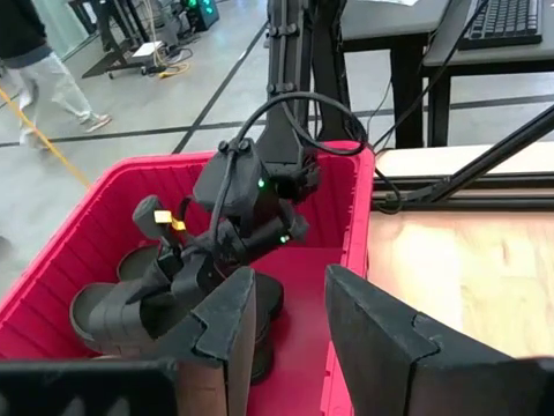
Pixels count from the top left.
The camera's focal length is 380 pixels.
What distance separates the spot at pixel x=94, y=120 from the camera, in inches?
That's 134.8 inches.

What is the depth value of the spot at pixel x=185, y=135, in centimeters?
Approximately 286.2 centimeters.

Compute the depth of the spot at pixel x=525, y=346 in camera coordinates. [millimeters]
It's about 483 millimeters away.

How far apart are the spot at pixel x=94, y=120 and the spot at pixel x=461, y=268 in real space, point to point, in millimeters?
Close to 3600 millimeters.

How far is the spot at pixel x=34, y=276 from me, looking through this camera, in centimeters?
The camera is 47.7 centimeters from the spot at pixel x=34, y=276.

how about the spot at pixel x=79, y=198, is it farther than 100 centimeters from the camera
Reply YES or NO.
YES

